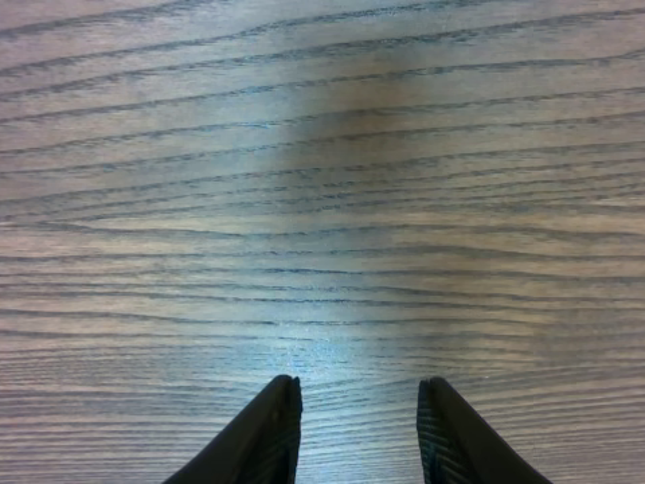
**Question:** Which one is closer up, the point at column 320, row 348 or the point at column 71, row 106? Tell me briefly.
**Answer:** That's the point at column 71, row 106.

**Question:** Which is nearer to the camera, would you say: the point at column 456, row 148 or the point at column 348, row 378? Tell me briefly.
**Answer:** The point at column 456, row 148.

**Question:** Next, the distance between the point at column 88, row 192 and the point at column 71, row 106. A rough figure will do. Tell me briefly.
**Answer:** My estimate is 3 centimeters.

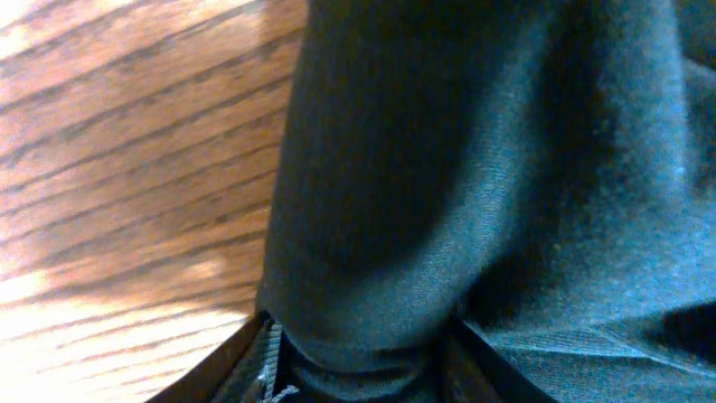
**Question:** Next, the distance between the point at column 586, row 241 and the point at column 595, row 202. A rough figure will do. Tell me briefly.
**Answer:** My estimate is 1 centimeter.

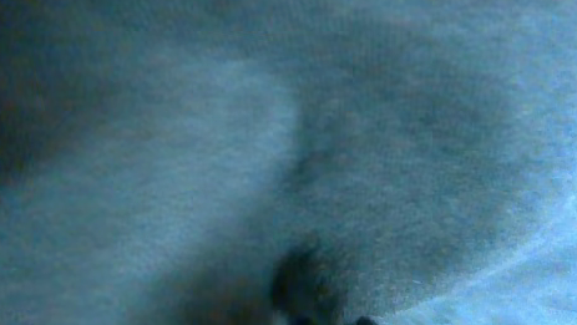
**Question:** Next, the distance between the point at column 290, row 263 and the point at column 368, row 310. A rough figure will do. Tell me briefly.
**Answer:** My estimate is 3 centimeters.

